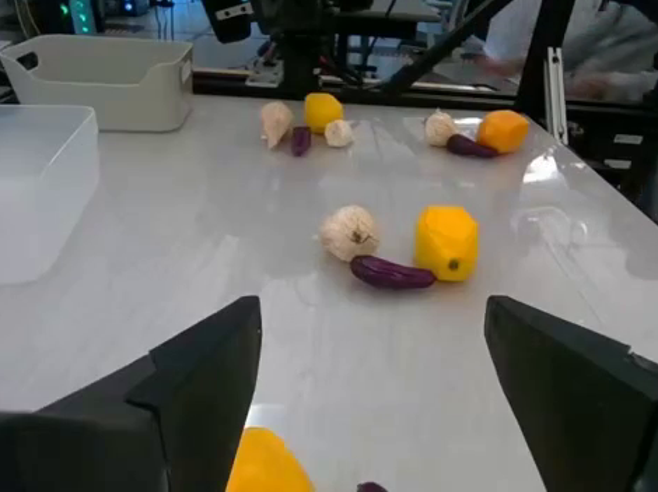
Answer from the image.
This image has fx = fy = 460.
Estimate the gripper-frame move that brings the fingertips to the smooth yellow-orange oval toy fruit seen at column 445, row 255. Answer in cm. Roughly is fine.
7 to the right, 6 down, 20 forward
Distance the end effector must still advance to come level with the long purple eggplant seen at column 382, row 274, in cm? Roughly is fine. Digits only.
19
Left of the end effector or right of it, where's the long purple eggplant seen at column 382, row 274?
right
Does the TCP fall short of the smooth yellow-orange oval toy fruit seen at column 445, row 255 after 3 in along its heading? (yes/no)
Yes
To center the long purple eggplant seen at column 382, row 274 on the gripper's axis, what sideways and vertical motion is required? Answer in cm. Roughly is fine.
2 to the right, 7 down
